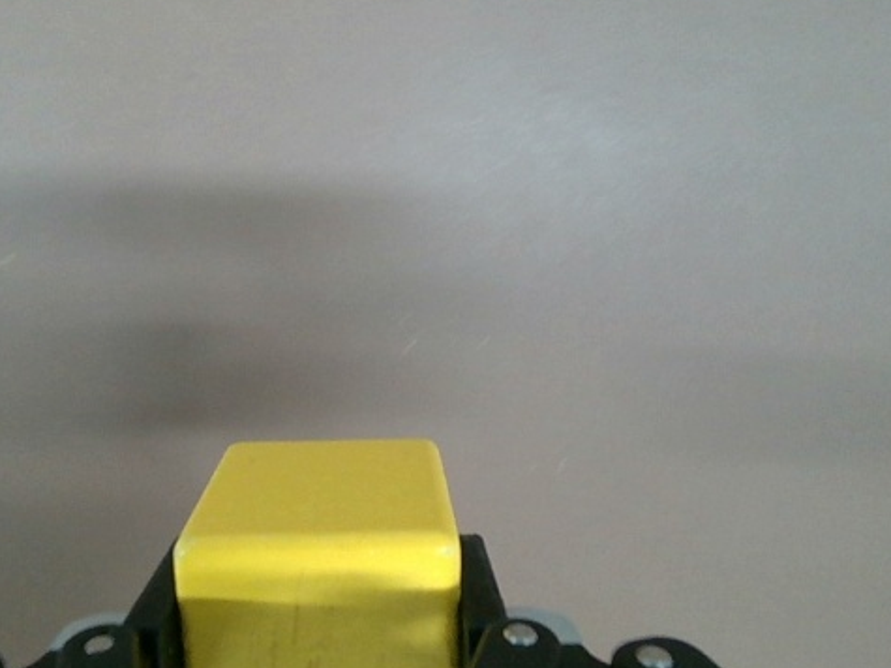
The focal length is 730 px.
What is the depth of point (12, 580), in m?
0.401
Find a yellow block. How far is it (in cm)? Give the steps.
Position in the image: (319, 546)
Edge pixels: (179, 595), (456, 595)
Apparent span = 456 − 179 = 277 px
True span ≈ 5.0 cm
Distance from the camera = focal length × true span / apparent span = 730 × 5.0 / 277 = 13.2 cm
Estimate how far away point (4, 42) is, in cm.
36.0
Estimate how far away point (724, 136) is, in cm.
35.6
